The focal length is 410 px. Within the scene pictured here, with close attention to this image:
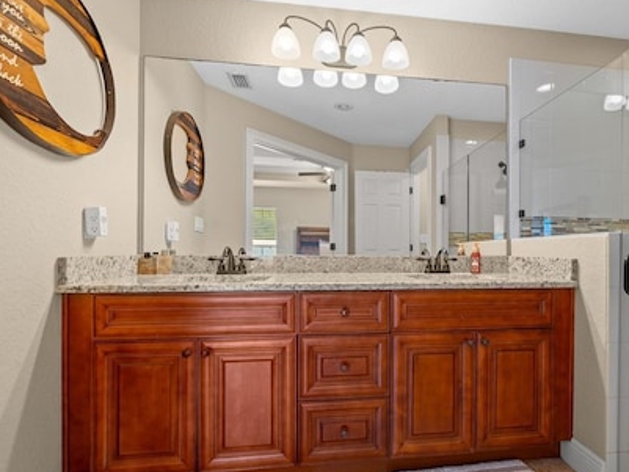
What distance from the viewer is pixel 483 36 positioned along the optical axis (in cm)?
228

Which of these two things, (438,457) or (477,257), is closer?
(438,457)

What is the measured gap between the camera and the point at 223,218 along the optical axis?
7.36ft

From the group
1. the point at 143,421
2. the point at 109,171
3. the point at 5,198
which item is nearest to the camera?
the point at 5,198

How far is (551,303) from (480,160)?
3.12 ft

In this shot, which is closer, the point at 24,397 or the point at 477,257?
the point at 24,397

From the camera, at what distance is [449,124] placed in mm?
2285

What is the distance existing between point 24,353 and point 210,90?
146cm

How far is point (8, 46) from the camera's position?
136cm

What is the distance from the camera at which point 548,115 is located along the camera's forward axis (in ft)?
7.25

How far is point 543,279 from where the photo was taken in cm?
172

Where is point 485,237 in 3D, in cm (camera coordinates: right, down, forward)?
(100, 1, 225)

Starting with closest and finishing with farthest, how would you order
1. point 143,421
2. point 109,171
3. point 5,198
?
point 5,198 < point 143,421 < point 109,171

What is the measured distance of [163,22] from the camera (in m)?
2.26

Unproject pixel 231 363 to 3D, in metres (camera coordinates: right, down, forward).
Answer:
(-0.31, 0.50, 1.63)

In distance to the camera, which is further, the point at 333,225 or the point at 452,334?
the point at 333,225

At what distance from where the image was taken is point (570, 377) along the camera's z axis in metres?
1.66

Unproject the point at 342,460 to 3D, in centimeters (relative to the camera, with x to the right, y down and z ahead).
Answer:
(13, 92, 164)

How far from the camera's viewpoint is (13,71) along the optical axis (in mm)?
1379

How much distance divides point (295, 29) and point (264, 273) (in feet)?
4.30

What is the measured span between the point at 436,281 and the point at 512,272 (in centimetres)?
74

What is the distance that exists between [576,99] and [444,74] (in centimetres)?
78

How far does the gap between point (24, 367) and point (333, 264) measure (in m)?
1.34
